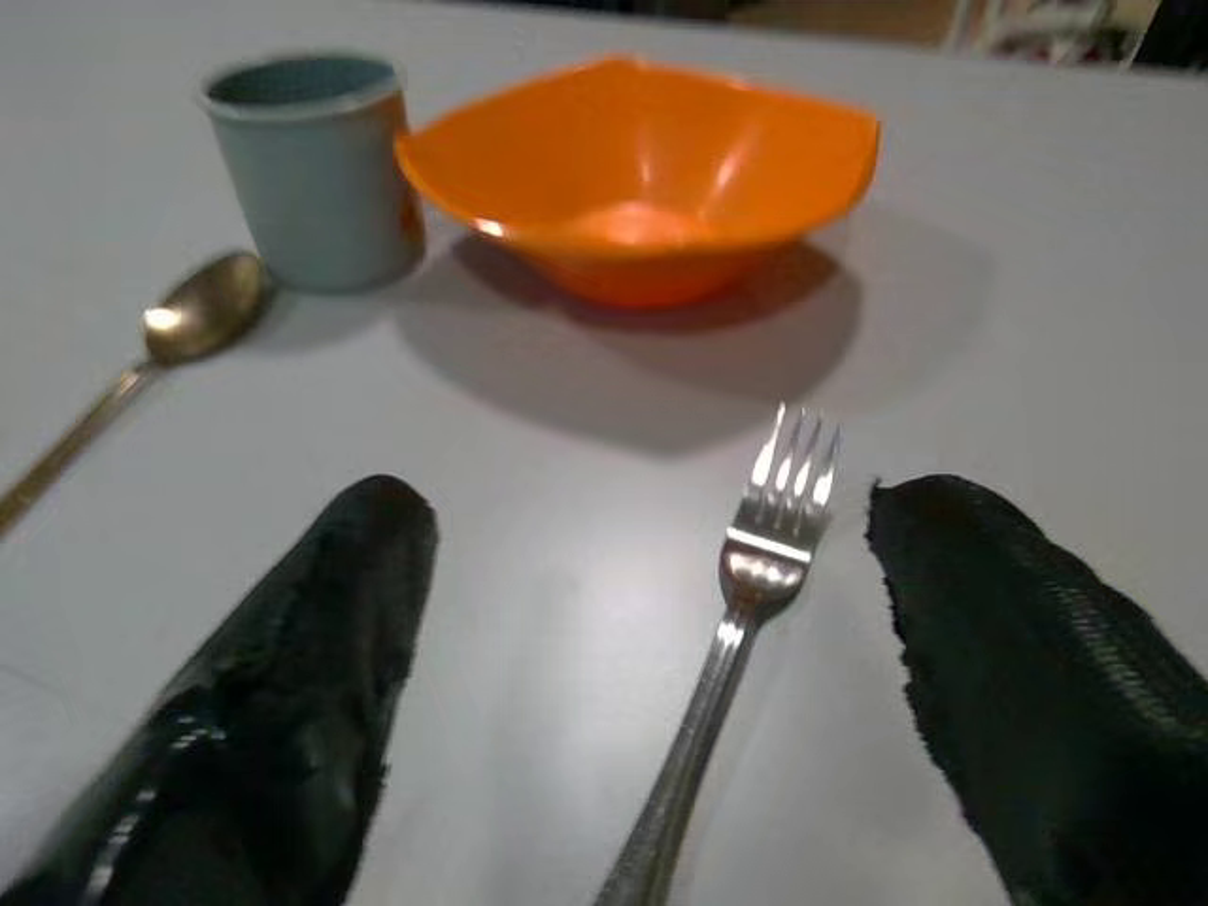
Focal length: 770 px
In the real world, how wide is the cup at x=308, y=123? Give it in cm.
6.3
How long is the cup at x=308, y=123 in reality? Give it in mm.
105
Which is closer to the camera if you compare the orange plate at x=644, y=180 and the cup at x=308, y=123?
cup
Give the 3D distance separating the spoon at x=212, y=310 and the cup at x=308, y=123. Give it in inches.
3.4
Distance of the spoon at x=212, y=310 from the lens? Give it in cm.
31.2
